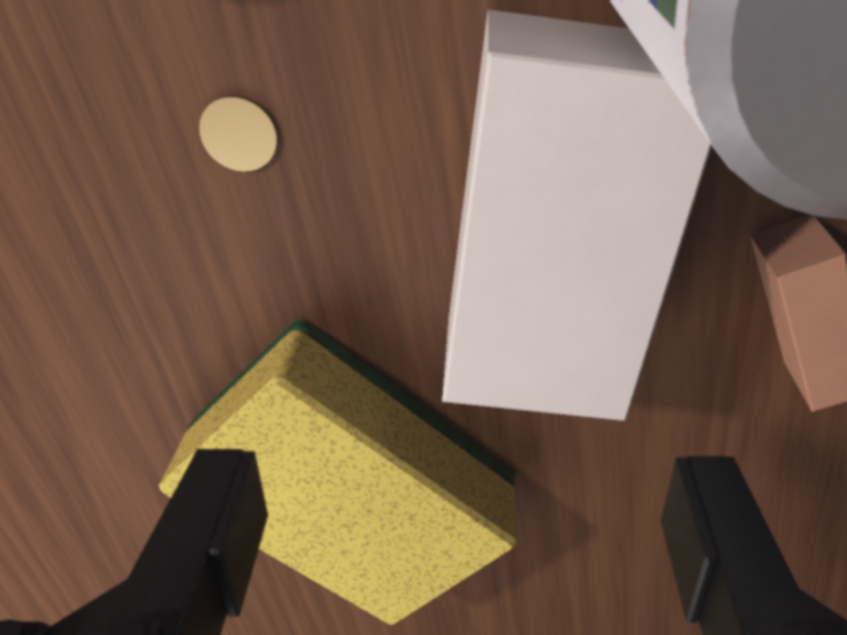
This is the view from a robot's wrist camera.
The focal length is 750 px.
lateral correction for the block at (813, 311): right
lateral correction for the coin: left
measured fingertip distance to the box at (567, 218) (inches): 3
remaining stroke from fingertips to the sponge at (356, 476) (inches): 4
